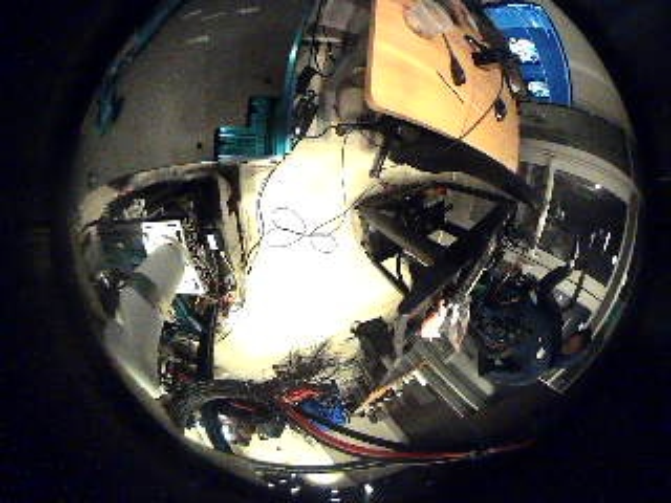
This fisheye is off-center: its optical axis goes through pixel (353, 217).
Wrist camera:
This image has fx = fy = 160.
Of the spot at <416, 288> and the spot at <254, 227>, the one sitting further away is the spot at <254, 227>.
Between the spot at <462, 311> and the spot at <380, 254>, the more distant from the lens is the spot at <380, 254>.
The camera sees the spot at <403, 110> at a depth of 278 millimeters.
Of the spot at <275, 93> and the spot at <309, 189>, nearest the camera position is the spot at <275, 93>.
